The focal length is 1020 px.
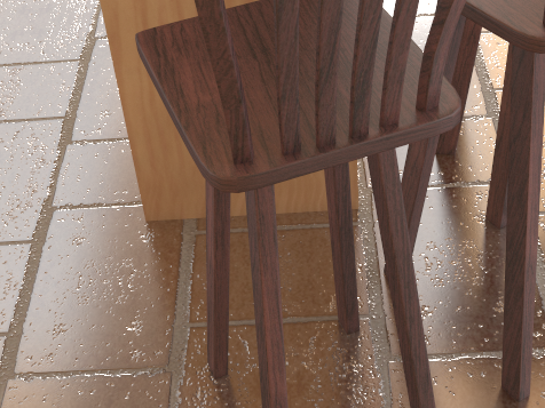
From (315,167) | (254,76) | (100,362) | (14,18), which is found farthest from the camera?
(14,18)

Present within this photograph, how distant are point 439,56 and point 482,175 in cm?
129

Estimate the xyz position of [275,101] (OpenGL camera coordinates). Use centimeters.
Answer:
(0, 15, -146)

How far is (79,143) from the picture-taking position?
283 centimetres

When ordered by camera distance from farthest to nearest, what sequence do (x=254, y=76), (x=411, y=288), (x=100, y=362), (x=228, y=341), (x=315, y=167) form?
(x=100, y=362) → (x=228, y=341) → (x=411, y=288) → (x=254, y=76) → (x=315, y=167)

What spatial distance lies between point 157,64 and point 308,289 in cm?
93

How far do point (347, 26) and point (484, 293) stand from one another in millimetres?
926

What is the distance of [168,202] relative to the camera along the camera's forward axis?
99.4 inches

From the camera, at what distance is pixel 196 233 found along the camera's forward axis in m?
2.52

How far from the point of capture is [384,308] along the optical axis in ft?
7.52

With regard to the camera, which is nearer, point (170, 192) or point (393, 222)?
point (393, 222)

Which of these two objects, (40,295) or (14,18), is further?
(14,18)

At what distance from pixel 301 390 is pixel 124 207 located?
2.45 ft

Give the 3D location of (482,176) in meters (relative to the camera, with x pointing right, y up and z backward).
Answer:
(0.53, 0.07, -2.60)

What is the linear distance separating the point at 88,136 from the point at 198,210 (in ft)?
1.64

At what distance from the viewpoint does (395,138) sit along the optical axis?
1391 mm

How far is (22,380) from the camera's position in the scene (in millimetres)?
2215

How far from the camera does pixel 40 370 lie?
2.23m

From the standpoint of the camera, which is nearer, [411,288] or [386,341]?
[411,288]

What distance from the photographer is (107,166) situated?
2.74 meters

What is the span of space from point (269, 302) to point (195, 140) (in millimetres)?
325

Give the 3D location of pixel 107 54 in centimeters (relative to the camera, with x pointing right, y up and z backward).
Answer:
(-52, 47, -316)

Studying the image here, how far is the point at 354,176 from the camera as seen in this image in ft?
8.11
